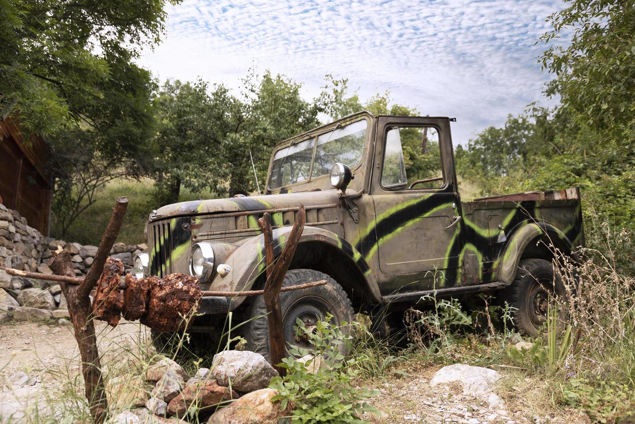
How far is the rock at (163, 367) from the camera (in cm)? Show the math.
Opposite edges: (145, 375), (188, 375)
Physical size ≈ 25.5 cm
Size in pixels = 188 - 145 = 43 px
Focal length ≈ 510 px
Distance from the camera = focal length * physical size / size in pixels = 510 * 25.5 / 43 = 302.4 cm
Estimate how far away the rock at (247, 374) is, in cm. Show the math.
Opposite edges: (214, 355), (278, 375)
Physical size ≈ 38.5 cm
Size in pixels = sqrt((278 - 214)^2 + (375 - 355)^2) = 67 px
Distance from the camera = focal length * physical size / size in pixels = 510 * 38.5 / 67 = 293.1 cm
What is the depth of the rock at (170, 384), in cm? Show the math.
Opposite edges: (178, 374), (159, 398)
Physical size ≈ 17.3 cm
Size in pixels = sqrt((178 - 159)^2 + (398 - 374)^2) = 31 px
Distance from the camera = focal length * physical size / size in pixels = 510 * 17.3 / 31 = 284.6 cm
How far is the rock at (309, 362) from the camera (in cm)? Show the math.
Opposite edges: (295, 360), (325, 360)
Physical size ≈ 19.0 cm
Size in pixels = 325 - 295 = 30 px
Distance from the camera = focal length * physical size / size in pixels = 510 * 19.0 / 30 = 323.0 cm
